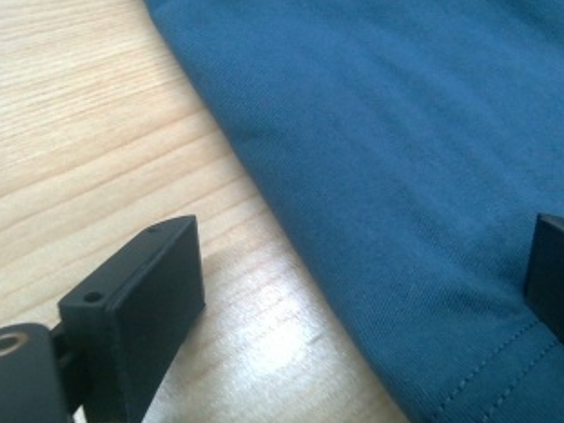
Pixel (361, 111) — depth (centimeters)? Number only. 11.8
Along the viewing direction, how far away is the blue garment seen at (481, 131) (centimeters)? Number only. 11.4
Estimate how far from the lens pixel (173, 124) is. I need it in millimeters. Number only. 132
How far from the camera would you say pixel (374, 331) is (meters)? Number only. 0.084
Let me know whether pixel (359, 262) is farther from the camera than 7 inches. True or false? False.
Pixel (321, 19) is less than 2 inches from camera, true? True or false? False.
